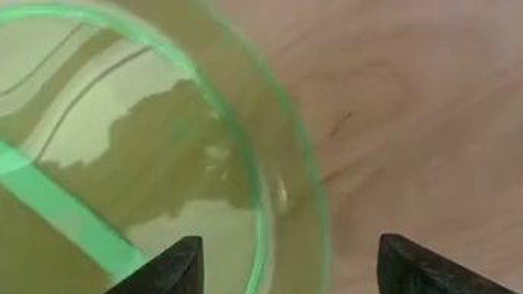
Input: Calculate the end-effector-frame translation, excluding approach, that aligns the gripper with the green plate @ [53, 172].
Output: left: 2.6 inches / up: 0.3 inches
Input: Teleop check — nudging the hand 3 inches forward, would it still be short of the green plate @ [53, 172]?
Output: no
